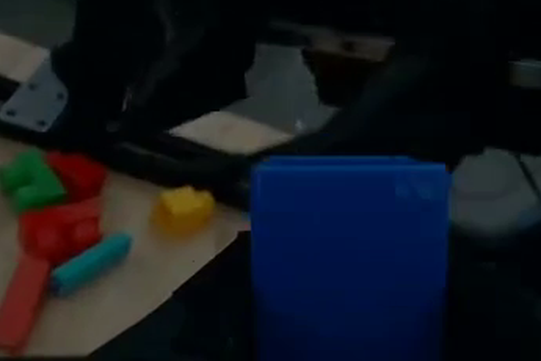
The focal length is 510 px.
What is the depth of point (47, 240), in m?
0.422
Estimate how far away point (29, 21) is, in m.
2.125
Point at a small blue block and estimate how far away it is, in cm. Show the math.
Pixel: (77, 272)
Opposite edges: (50, 288), (130, 240)
Size in pixels = sqrt((130 - 50)^2 + (288 - 240)^2) = 93 px
Actual size: about 7.6 cm
Distance from the camera = focal length * actual size / size in pixels = 510 * 7.6 / 93 = 41.7 cm
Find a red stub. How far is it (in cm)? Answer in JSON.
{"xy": [80, 173], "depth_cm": 48.4}
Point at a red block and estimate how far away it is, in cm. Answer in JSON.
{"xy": [10, 331], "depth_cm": 36.7}
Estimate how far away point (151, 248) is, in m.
0.491
